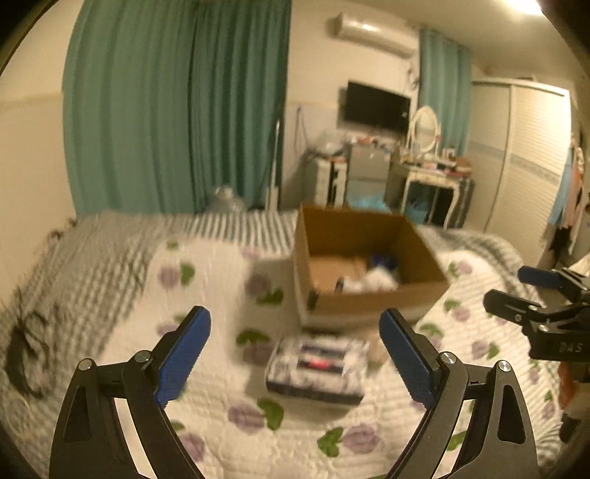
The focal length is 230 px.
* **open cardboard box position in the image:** x=369, y=302
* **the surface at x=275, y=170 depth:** 210.6 centimeters.
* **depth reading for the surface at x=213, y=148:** 193.4 centimeters.
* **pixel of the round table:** Not in frame.
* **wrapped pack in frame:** YES.
